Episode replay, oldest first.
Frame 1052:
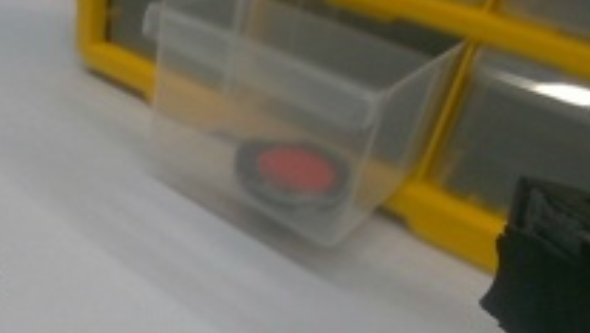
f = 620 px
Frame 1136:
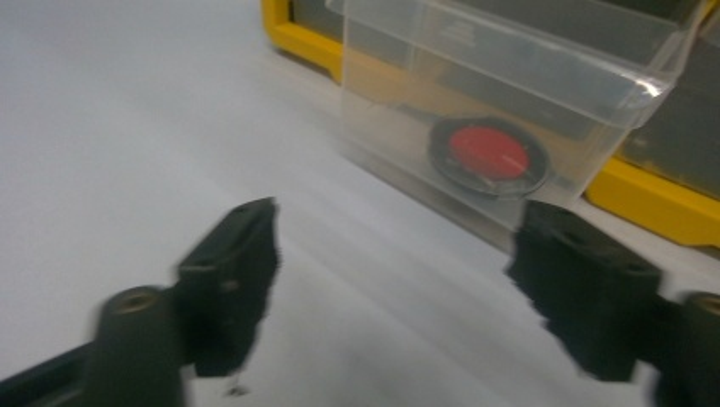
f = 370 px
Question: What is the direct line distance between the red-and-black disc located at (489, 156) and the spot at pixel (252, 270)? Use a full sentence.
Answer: The 3D distance between the red-and-black disc located at (489, 156) and the spot at pixel (252, 270) comes to 11.2 cm.

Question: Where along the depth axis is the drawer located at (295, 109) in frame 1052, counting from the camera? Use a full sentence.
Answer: The depth at the drawer located at (295, 109) in frame 1052 is 26.8 cm.

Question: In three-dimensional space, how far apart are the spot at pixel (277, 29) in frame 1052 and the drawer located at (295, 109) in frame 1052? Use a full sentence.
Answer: distance from the spot at pixel (277, 29) in frame 1052 to the drawer located at (295, 109) in frame 1052 is roughly 9.3 cm

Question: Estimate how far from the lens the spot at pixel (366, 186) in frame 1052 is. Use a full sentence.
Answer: The distance from the camera to the spot at pixel (366, 186) in frame 1052 is 28.3 cm.

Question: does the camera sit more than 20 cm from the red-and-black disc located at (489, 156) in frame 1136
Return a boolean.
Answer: False

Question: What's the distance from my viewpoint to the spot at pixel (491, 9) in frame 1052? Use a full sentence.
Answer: Judging by eye, the spot at pixel (491, 9) in frame 1052 is 30.7 cm from the camera.

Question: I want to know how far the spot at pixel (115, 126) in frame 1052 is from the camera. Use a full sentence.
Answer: The estimated depth of the spot at pixel (115, 126) in frame 1052 from the camera is 38.6 cm.

